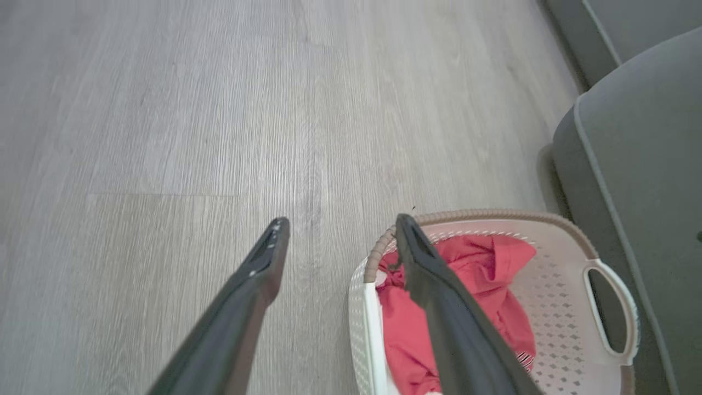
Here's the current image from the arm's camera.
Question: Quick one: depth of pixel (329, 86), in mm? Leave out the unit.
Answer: 483

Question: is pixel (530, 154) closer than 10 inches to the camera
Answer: no

